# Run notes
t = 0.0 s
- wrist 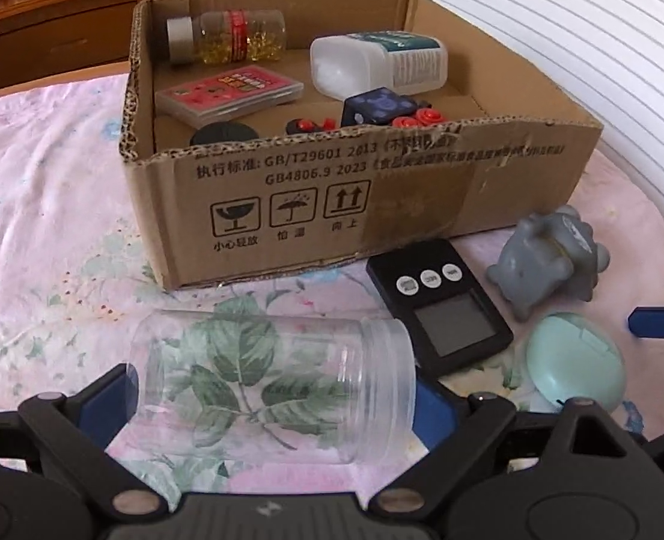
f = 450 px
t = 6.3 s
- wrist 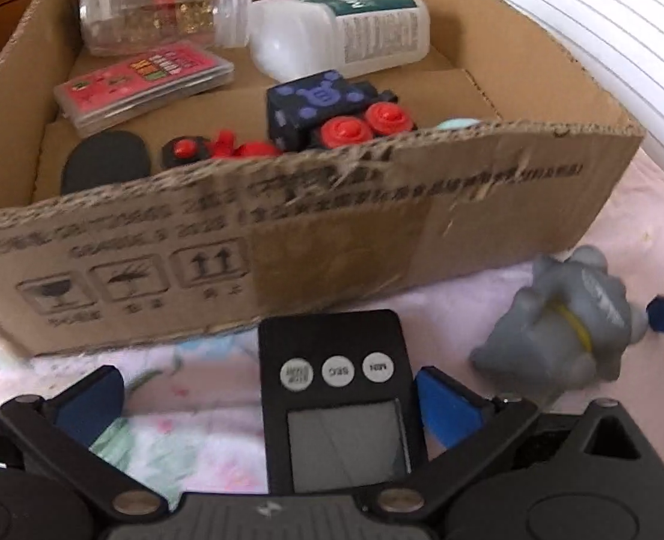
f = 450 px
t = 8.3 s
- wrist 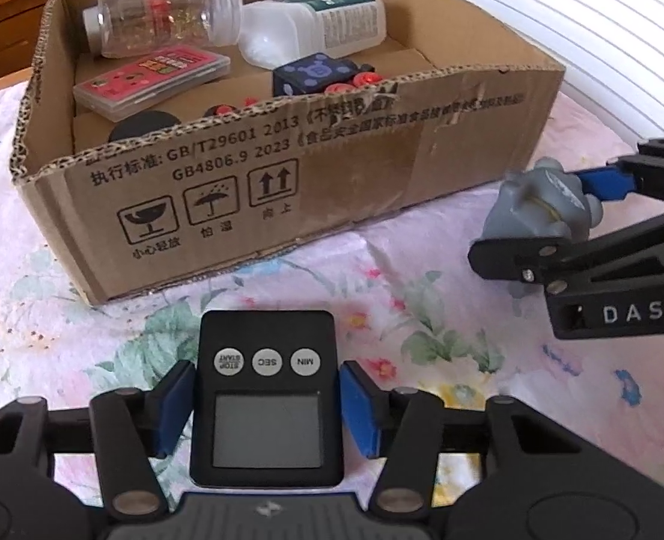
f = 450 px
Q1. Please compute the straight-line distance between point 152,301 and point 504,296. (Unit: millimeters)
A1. 158 mm.

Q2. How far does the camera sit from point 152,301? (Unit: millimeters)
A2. 178 mm.

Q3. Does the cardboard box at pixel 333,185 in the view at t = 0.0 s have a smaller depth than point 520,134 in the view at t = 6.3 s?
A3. No.

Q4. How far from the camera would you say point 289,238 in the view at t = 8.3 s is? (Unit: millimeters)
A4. 195 mm.

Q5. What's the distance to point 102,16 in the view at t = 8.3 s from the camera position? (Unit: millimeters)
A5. 245 mm.

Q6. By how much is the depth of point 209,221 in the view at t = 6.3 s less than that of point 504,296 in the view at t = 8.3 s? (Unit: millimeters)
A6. 90 mm.

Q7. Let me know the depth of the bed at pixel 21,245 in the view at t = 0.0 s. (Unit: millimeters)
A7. 204 mm.

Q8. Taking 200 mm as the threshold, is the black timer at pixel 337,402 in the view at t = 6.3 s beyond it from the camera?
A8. No.

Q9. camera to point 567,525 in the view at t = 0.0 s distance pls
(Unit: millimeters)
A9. 51 mm.

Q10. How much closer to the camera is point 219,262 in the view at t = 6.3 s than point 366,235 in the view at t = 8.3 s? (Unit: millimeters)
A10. 86 mm.

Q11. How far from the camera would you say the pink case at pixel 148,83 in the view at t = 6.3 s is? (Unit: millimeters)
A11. 198 mm.

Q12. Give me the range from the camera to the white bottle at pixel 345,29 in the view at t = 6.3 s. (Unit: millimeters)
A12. 192 mm.

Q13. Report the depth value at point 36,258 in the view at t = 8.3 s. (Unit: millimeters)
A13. 184 mm.

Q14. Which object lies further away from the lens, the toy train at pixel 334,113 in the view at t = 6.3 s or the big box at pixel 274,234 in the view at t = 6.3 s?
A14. The toy train.

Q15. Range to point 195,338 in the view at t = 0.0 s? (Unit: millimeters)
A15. 131 mm.

